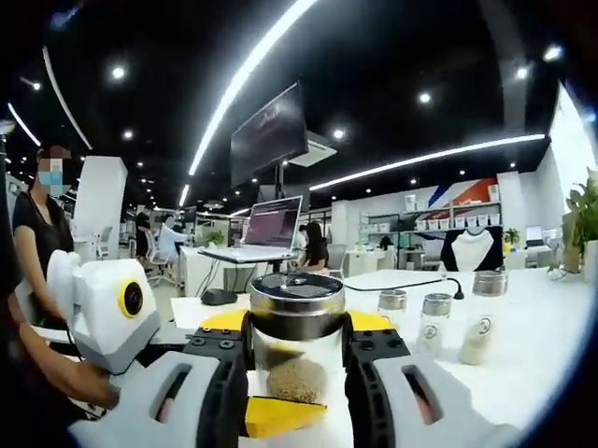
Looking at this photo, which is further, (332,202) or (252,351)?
(332,202)

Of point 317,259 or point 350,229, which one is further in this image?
point 350,229

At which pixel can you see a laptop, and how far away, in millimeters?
(266, 229), 886 millimeters

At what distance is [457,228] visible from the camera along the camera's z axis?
3.508 m

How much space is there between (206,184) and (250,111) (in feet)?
10.518

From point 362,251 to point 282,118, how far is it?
3.490 metres

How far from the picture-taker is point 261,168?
85.8cm

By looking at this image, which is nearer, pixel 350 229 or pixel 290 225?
pixel 290 225

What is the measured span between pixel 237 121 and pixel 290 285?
136.58 inches

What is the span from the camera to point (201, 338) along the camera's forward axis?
0.065 metres

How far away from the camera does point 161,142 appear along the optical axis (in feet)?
10.268

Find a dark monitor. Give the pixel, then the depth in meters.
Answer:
(269, 131), 0.809 meters

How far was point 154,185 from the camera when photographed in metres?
5.053

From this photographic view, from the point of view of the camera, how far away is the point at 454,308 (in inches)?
13.01

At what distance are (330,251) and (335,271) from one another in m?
0.294

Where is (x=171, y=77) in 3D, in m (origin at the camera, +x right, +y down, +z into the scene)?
(-1.672, -1.955, 1.652)

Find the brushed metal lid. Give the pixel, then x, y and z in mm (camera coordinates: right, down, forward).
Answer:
[297,297], at (0, 34, 86)

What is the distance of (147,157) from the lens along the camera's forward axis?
3.547m

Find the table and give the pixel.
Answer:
(533, 345)

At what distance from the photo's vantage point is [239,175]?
1001 mm

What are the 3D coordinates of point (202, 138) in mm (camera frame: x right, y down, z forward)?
(-1567, -1409, 2765)
